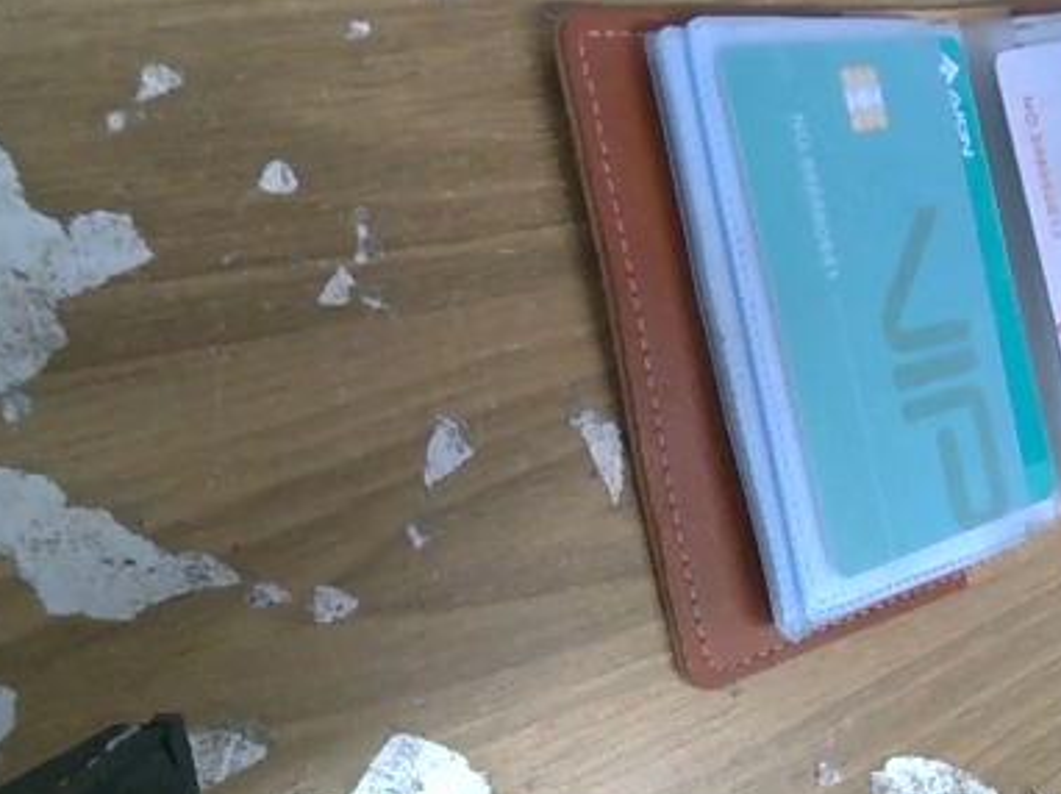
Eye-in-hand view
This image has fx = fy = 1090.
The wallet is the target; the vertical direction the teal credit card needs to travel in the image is down.
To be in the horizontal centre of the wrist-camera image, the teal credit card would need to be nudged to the left.
